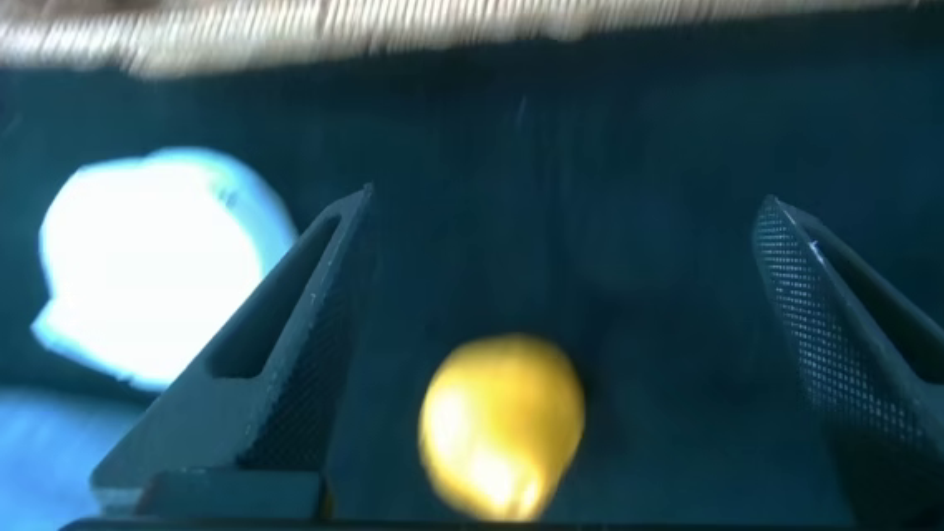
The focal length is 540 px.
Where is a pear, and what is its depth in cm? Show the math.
Position in the image: (503, 422)
Endpoints: (424, 395), (574, 455)
Span in pixels = sqrt((574 - 424)**2 + (455 - 395)**2) = 162 px
True span ~ 6.9 cm
Depth = focal length * true span / span in pixels = 540 * 6.9 / 162 = 23.0 cm
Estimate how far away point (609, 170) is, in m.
0.243
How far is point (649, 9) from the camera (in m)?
0.225
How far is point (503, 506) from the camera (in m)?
0.201
